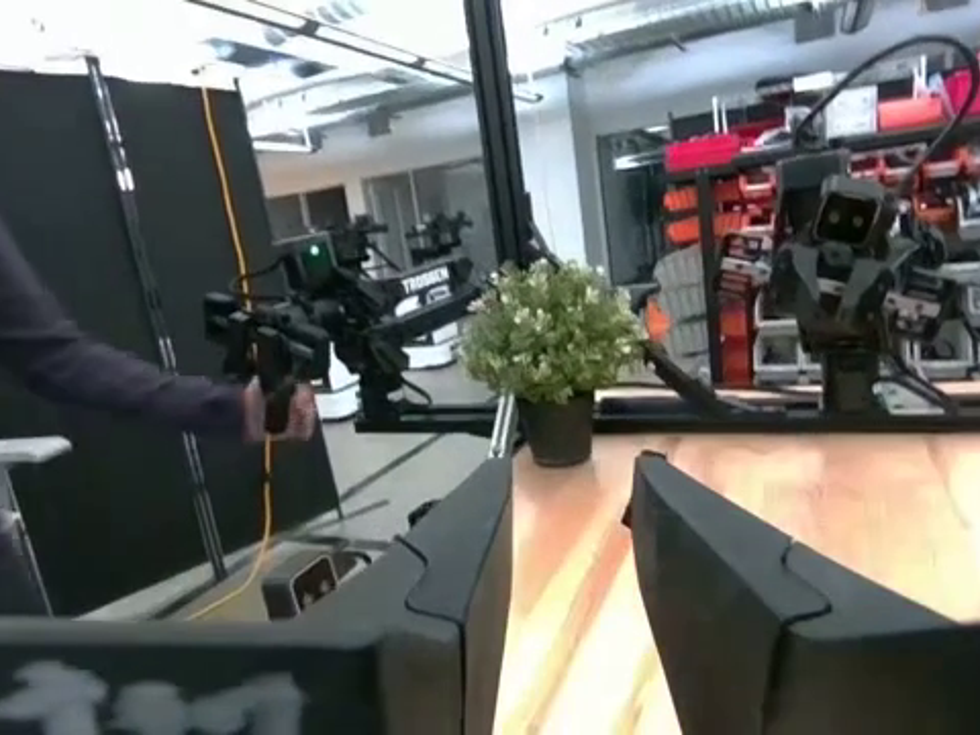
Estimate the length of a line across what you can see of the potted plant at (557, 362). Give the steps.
Physical size ≈ 15.3 cm
Edge pixels: (472, 318), (604, 387)
Apparent size = sqrt((604 - 472)^2 + (387 - 318)^2) = 149 px
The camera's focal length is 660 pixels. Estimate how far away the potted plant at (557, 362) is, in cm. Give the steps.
Depth = focal length * physical size / apparent size = 660 * 15.3 / 149 = 67.8 cm
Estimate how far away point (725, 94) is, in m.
4.89
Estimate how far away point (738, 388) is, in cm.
88.7
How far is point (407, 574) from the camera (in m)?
0.07
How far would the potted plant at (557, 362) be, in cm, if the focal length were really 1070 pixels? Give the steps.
Depth = focal length * physical size / apparent size = 1070 * 15.3 / 149 = 109.9 cm
